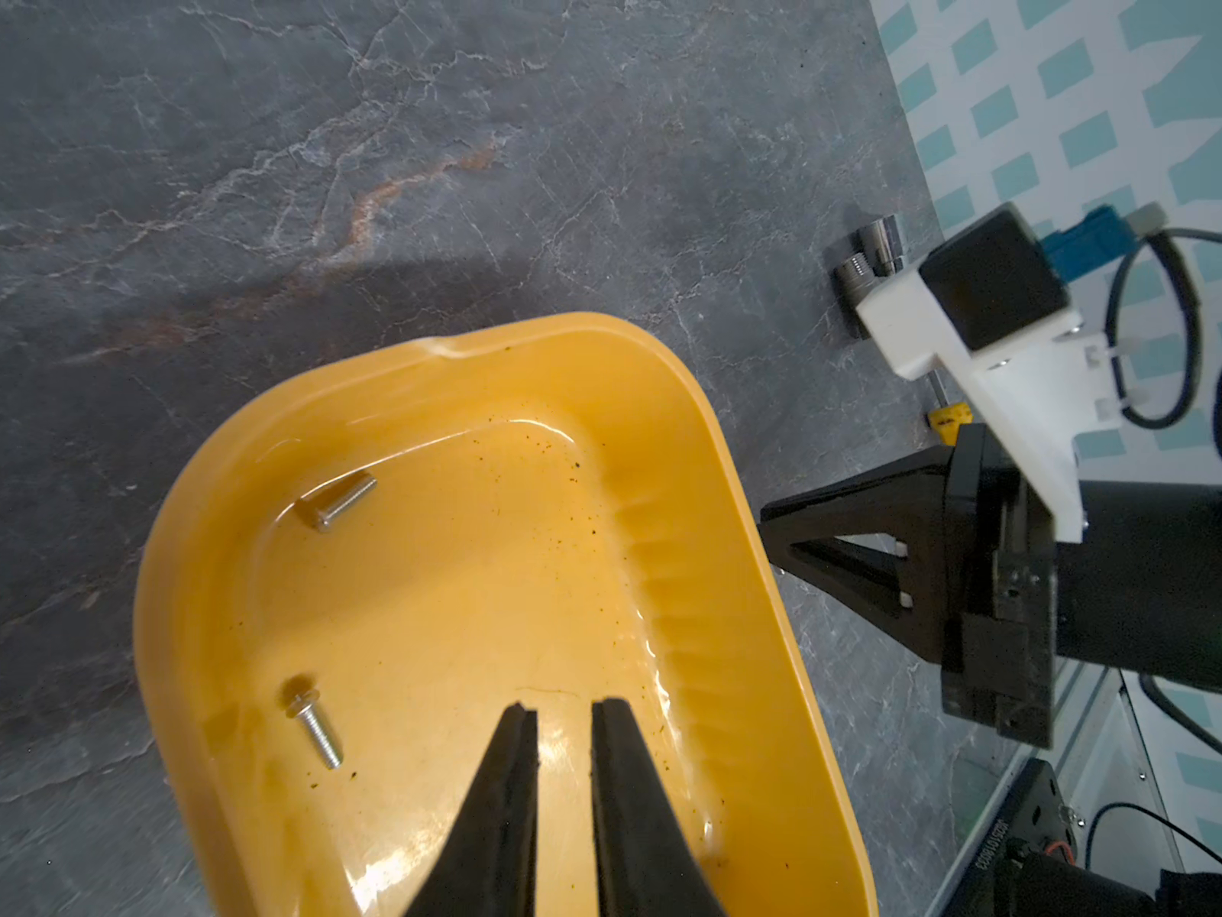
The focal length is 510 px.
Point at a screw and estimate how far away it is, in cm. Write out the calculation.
Position in the image: (303, 708)
Endpoints: (300, 694), (329, 769)
Apparent span = √((329 - 300)² + (769 - 694)²) = 80 px
True span ≈ 2.4 cm
Distance from the camera = focal length · true span / apparent span = 510 · 2.4 / 80 = 15.3 cm
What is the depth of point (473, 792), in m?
0.07
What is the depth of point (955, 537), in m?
0.18
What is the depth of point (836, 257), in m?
0.37
